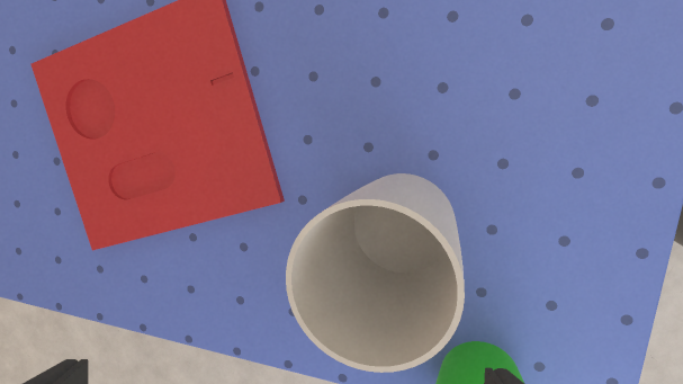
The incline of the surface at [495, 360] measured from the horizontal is 84 degrees.
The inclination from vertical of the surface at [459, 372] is 4 degrees.
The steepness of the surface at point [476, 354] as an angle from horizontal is 84 degrees.
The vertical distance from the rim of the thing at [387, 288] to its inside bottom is 131 millimetres.
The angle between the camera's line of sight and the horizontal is 73 degrees.
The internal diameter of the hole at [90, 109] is 53 millimetres.
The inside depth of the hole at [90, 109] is 5 millimetres.
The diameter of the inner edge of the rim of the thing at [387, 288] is 85 millimetres.
